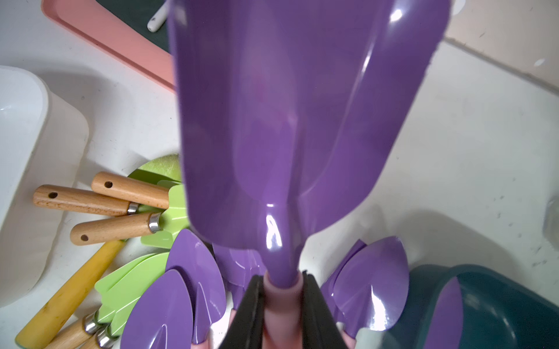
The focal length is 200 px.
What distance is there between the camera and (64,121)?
223 millimetres

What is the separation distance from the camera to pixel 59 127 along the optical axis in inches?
8.58

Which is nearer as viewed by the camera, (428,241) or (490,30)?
(428,241)

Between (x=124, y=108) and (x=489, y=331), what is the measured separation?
53.0cm

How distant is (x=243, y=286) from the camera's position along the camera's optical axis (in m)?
0.215

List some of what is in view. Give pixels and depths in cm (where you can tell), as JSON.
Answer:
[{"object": "purple shovel", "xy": [286, 120]}, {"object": "yellow handle", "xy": [69, 293], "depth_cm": 19.3}]

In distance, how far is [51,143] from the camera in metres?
0.212

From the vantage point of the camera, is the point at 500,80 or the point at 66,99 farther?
the point at 500,80

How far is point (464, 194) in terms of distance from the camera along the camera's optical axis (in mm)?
277

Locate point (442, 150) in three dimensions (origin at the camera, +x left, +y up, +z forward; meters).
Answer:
(-0.241, 0.031, 0.290)

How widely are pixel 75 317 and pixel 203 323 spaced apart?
145mm

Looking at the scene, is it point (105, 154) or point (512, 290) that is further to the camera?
point (105, 154)

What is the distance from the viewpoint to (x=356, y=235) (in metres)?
0.256

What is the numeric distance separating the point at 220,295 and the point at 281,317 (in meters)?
0.165

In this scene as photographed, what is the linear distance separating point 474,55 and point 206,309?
542mm

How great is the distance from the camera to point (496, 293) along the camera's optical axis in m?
0.214

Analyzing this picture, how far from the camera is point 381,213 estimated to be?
10.38 inches

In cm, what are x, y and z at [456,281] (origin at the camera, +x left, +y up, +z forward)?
(-18.9, -10.9, 20.9)
